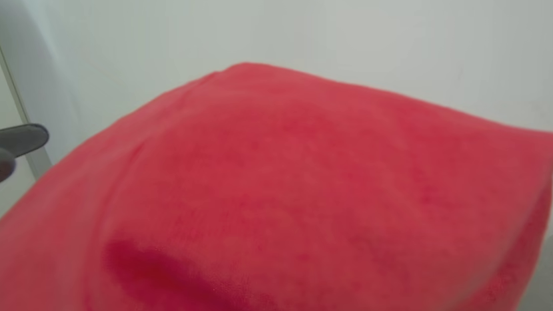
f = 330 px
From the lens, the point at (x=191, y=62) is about 676 mm away.
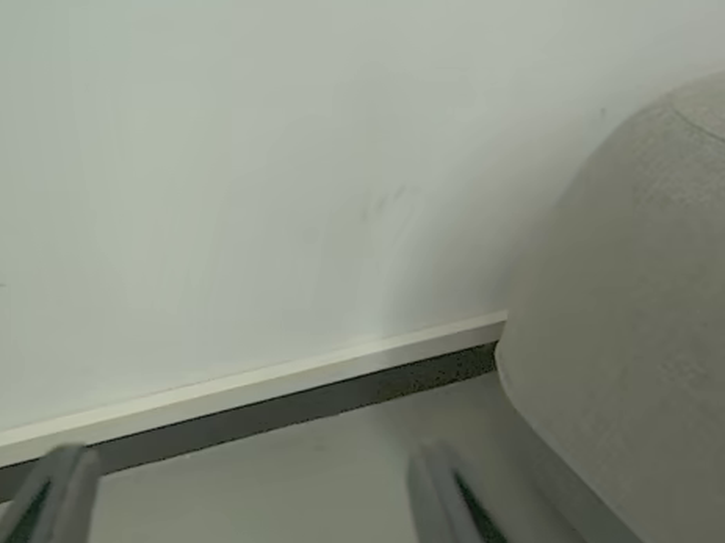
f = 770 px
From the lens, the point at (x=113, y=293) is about 511 mm away.
